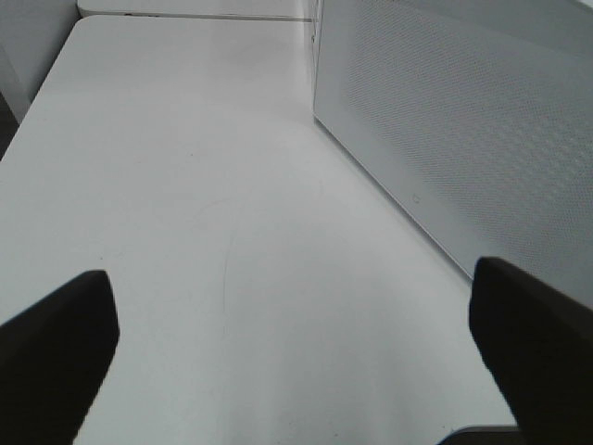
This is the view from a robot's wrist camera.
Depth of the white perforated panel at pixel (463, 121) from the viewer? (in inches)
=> About 13.5 in
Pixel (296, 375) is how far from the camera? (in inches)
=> About 13.9 in
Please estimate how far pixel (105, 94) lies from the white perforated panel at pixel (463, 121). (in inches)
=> About 16.7 in
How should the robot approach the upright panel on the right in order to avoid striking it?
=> The gripper should approach slowly and keep its jaws clear of the panel's lower edge.
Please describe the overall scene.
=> The photo looks onto a smooth, pale surface that is largely empty. A grey, finely textured panel stands along the right side, and a pale raised edge runs across the back. Dark gripper fingers intrude from the lower left and lower right.
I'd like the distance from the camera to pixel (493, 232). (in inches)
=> About 14.1 in
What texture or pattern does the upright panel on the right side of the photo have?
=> Fine, closely spaced dots
